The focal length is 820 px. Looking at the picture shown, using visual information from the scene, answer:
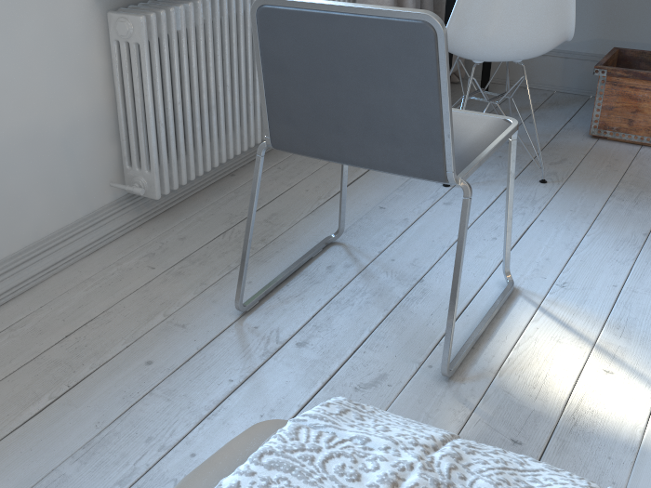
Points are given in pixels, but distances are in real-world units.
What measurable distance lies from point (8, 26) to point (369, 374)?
1.22 m

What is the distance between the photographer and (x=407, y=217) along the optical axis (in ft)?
8.58

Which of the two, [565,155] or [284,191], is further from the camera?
[565,155]

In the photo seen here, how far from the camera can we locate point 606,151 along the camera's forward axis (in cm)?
316

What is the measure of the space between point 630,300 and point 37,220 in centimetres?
159

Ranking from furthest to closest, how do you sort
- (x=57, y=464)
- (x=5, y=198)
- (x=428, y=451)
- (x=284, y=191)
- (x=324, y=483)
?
(x=284, y=191) > (x=5, y=198) > (x=57, y=464) > (x=428, y=451) > (x=324, y=483)

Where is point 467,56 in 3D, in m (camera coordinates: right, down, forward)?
(0.45, -0.60, 2.70)

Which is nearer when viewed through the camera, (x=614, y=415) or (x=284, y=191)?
(x=614, y=415)

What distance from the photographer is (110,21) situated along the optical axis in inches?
89.1

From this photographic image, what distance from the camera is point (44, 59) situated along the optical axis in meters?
2.12

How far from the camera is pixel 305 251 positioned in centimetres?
240

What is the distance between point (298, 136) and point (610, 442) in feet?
2.97

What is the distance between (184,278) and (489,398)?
896 millimetres

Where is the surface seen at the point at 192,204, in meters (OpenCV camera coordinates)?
(-0.44, -0.13, 2.68)

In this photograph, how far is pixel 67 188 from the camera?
2.30 m

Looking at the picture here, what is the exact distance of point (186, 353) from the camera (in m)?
1.92

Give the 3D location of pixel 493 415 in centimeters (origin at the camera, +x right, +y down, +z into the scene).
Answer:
(35, 36, 174)

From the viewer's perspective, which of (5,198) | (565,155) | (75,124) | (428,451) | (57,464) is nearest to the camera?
(428,451)

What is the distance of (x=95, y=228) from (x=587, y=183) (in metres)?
1.65

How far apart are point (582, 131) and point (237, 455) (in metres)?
2.83

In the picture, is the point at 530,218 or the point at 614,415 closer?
the point at 614,415

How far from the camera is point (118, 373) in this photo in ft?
6.05

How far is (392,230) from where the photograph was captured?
2523mm
